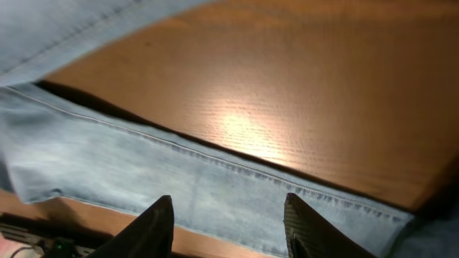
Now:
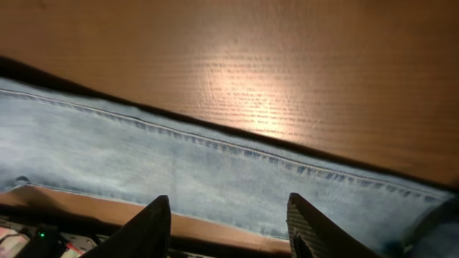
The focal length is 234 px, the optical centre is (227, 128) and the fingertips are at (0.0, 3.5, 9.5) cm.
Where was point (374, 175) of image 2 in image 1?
[353, 197]
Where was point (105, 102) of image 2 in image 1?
[152, 129]
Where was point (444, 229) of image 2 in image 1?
[408, 244]
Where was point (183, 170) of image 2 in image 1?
[204, 188]
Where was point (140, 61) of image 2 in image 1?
[186, 101]
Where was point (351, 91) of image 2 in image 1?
[333, 132]
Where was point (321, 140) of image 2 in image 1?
[313, 167]
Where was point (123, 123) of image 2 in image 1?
[162, 146]
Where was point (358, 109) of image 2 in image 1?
[339, 145]
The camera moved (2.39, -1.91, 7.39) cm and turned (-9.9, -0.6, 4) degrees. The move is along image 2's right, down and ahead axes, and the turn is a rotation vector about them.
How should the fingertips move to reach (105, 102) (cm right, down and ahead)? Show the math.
In image 1: (152, 129)
Lens distortion: small
Corrected for the turn = (152, 129) rotated by (9.9, 0.6, -4) degrees = (153, 94)
Shift in x = 153 - 105 = 48 px
Pixels from centre = 153 - 227 = -74 px
Depth = (focal length * move right - pixels from centre * move ahead) / shift = (234 * 2.39 - (-74) * 7.39) / 48 = (559.26 - (-546.86)) / 48 = 1106.12 / 48 = 23.0 cm
Right of the camera ~ -12.1 cm
Down from the camera ~ -2.5 cm
From the fingertips = (right, down, depth) - fingertips = (-12.1, -2.5, 23.0) - (0.0, 3.5, 9.5) = (-12.1, -6.0, 13.5) cm
Between the fingers? no
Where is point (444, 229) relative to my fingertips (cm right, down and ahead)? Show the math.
In image 1: (408, 244)
Lens distortion: small
Corrected for the turn = (408, 244) rotated by (9.9, 0.6, -4) degrees = (406, 186)
Shift in y = 186 - 229 = -43 px
Pixels from centre = 186 - 128 = 58 px
Depth = (focal length * move down - pixels from centre * move ahead) / shift = (234 * (-1.91) - 58 * 7.39) / (-43) = (-446.94 - 428.62) / (-43) = -875.56 / (-43) = 20.4 cm
Right of the camera ~ 19.1 cm
Down from the camera ~ 9.0 cm
From the fingertips = (right, down, depth) - fingertips = (19.1, 9.0, 20.4) - (0.0, 3.5, 9.5) = (19.1, 5.5, 10.9) cm
Between the fingers? no
